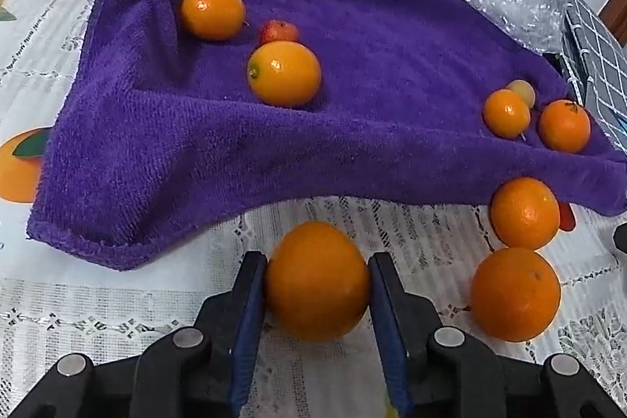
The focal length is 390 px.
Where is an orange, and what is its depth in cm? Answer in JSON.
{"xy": [318, 283], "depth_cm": 10.5}
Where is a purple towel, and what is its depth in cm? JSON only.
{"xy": [374, 104], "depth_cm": 21.8}
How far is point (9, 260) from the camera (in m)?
0.098
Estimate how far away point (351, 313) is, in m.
0.106
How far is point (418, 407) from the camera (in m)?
0.065
